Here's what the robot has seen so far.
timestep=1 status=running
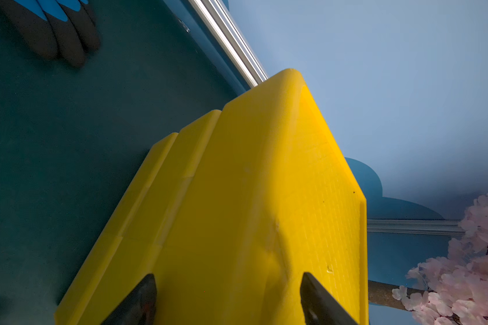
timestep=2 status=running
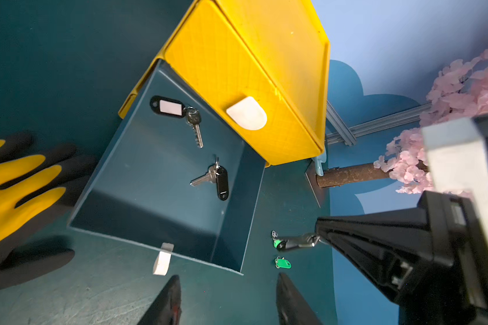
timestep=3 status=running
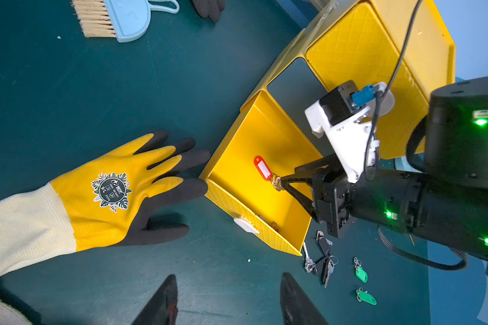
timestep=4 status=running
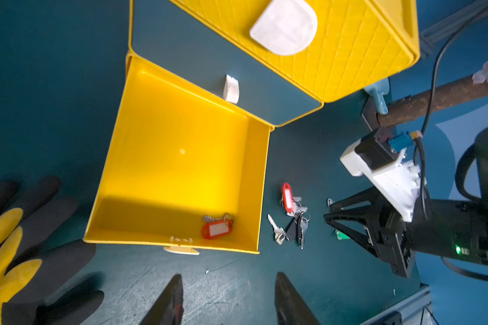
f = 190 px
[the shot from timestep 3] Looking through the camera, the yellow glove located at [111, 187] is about 9 in away.
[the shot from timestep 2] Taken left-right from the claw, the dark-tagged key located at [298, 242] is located 3 in right.
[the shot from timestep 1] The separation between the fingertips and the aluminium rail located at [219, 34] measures 14 in.
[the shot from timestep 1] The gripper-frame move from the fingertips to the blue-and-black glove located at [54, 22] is 7 in left, 5 in up and 7 in forward.
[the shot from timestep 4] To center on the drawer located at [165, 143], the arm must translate left.
